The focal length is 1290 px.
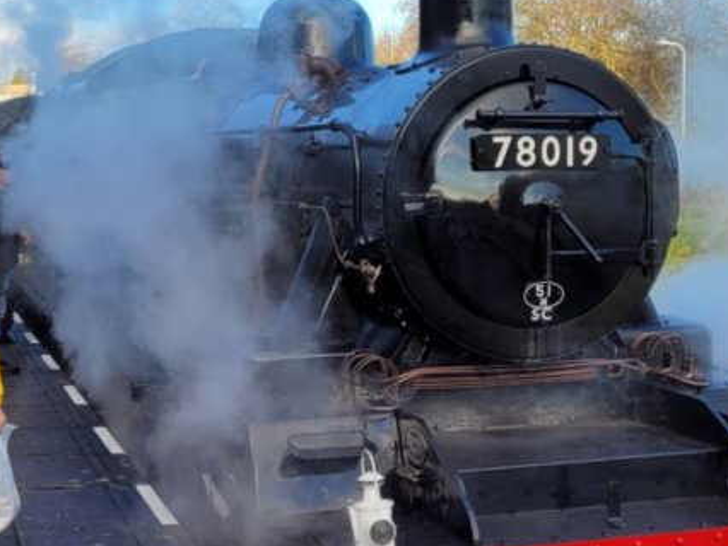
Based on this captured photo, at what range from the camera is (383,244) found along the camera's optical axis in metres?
4.29

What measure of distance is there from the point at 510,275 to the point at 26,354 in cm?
699

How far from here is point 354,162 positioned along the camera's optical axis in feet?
14.8

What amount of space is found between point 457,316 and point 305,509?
2.84ft

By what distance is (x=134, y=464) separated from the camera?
6.76 metres

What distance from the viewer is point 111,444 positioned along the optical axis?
716 cm

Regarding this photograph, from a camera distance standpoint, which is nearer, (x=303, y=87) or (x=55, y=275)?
(x=303, y=87)

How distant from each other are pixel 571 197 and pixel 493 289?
43cm

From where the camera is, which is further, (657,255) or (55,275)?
(55,275)

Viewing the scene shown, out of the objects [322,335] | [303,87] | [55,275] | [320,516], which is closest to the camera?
[320,516]

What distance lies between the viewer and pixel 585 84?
14.6 ft

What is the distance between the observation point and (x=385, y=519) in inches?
139

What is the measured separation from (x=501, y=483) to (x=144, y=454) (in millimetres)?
3235

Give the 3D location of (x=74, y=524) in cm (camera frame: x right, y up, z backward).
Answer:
(-123, -107, -562)

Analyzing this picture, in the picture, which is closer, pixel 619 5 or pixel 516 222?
pixel 516 222

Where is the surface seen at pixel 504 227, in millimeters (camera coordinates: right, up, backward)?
(475, 153, -4306)

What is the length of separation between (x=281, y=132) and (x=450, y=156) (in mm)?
1440

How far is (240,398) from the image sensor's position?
14.3 feet

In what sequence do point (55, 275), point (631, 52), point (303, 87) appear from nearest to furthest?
point (303, 87) < point (55, 275) < point (631, 52)

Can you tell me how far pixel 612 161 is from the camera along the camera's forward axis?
448 centimetres

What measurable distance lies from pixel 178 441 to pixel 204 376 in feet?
2.03

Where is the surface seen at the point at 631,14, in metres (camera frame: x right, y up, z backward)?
(4.57, 4.42, -21.56)

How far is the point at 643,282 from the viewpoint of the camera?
4546mm
